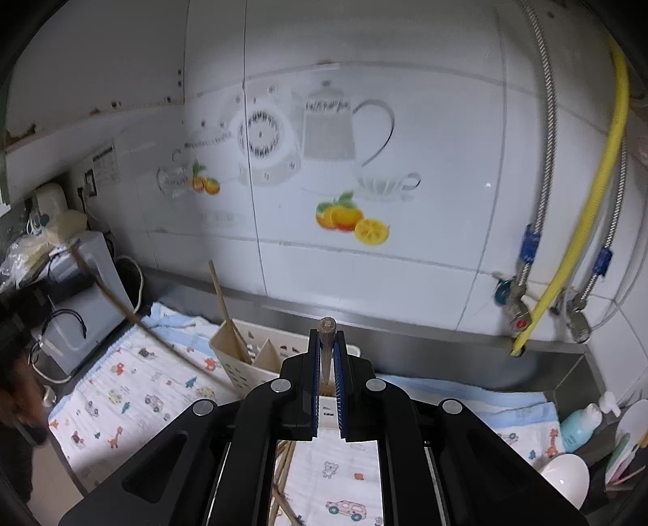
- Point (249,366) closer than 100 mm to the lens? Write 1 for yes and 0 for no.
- 0
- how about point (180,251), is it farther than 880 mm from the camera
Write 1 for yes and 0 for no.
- 0
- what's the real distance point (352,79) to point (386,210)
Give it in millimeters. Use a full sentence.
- Between point (352,79) and point (386,210), the distance is 170 mm.
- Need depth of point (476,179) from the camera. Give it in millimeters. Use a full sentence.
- The picture puts point (476,179) at a depth of 237 mm.
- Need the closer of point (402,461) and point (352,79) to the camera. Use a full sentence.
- Point (402,461) and point (352,79) differ in depth, and the closer of them is point (402,461).
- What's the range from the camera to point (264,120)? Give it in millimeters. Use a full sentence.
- The estimated depth of point (264,120) from the camera is 278 mm.
